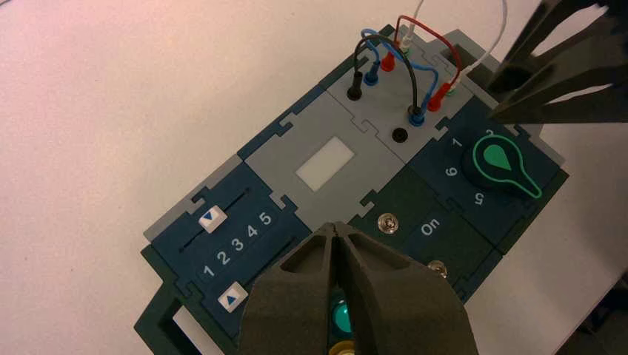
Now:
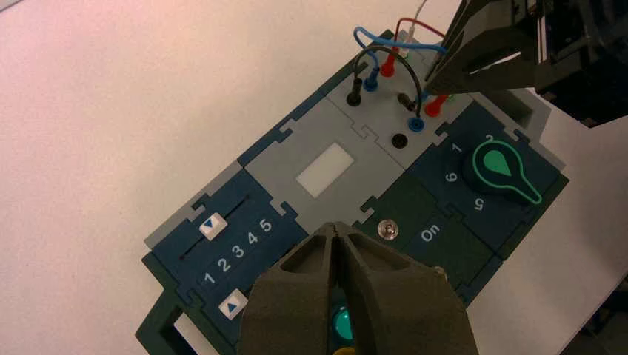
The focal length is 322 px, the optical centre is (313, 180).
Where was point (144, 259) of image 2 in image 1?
[143, 252]
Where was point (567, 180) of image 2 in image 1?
[567, 175]
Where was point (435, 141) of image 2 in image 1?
[435, 136]
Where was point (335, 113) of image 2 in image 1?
[336, 107]
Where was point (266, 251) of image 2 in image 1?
[265, 244]
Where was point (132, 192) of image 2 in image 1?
[131, 187]
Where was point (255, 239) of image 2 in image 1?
[255, 232]
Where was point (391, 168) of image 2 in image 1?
[391, 162]
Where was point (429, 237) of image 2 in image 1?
[428, 231]
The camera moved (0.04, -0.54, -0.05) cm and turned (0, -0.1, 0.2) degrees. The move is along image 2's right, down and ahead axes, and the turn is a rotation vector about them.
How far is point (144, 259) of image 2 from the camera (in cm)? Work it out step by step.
Match in image 1: (143, 252)
Lens distortion: small
With the camera's turn undone = (143, 252) rotated by (0, 0.1, -0.2) degrees = (144, 253)
Shift in y = 253 - 259 = -6 px, too small to triangulate
Depth by eye ≈ 25.4 cm
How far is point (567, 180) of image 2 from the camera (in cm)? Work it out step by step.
Match in image 1: (567, 175)
Lens distortion: small
With the camera's turn undone = (567, 175) rotated by (0, 0.1, -0.2) degrees = (568, 174)
Shift in y = 174 - 180 = -6 px, too small to triangulate
Depth by eye ≈ 28.2 cm
